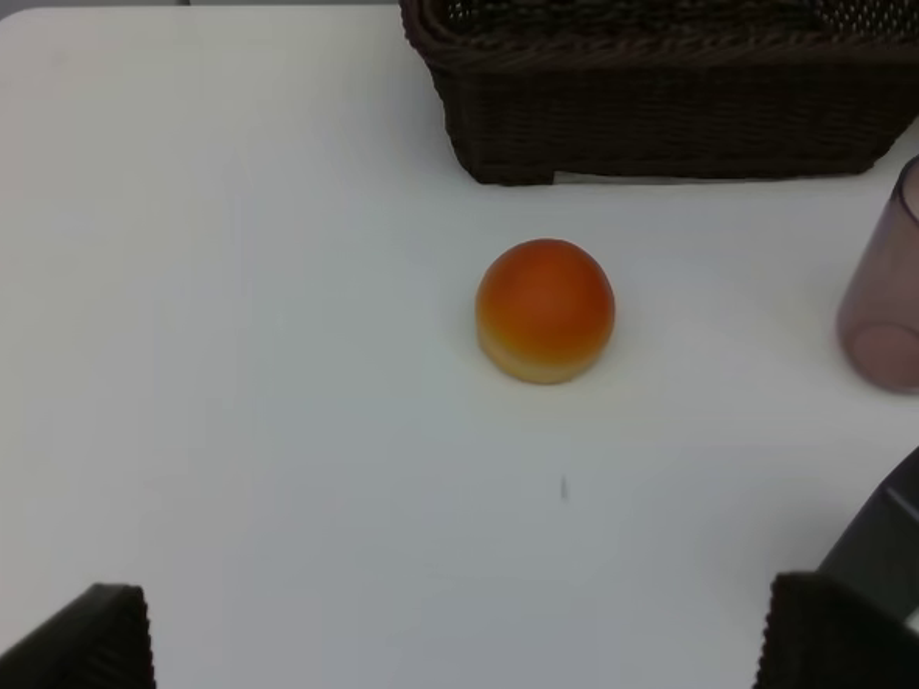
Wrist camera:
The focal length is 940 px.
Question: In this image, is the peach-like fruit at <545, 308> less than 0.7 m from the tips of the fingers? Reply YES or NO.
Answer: YES

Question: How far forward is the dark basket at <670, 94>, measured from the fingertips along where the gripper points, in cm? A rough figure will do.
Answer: about 38 cm

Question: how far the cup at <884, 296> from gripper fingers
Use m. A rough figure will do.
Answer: about 0.35 m

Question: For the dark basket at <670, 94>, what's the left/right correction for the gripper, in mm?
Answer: right by 117 mm

